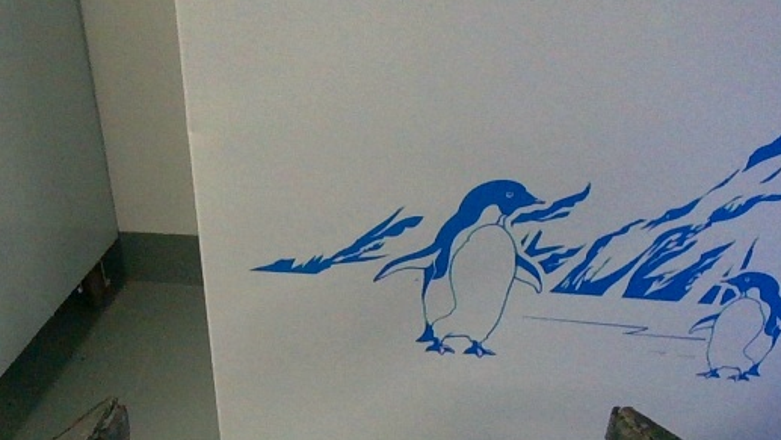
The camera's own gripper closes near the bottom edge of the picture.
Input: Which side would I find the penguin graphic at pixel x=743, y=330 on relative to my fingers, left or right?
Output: right
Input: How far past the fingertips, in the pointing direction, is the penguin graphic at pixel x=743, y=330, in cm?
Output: 22.9
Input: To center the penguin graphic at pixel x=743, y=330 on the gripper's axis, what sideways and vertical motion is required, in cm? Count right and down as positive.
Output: [25.6, 13.1]
